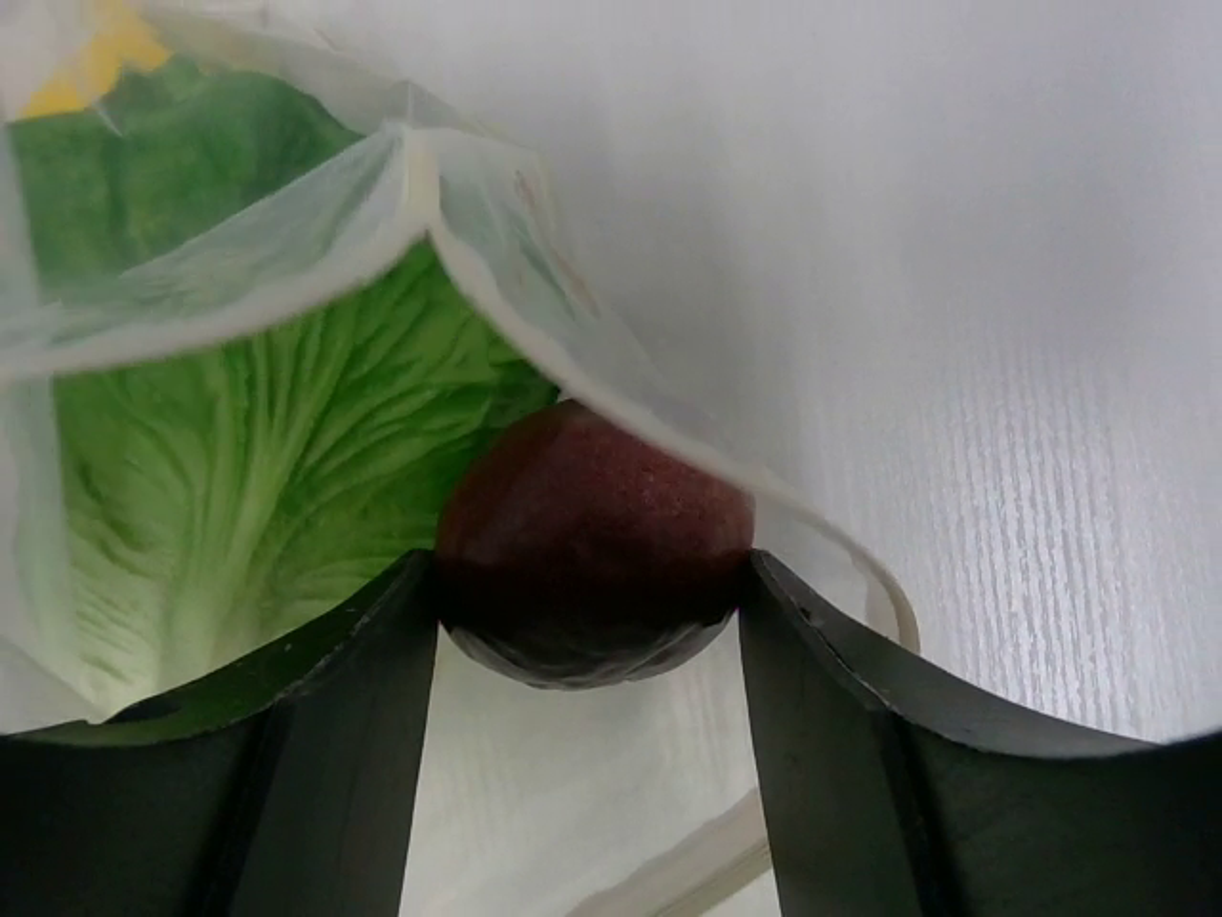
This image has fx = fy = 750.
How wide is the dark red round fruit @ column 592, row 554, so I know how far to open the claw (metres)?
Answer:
It measures about 0.06 metres.
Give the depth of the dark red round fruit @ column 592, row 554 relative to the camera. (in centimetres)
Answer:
About 13 centimetres from the camera.
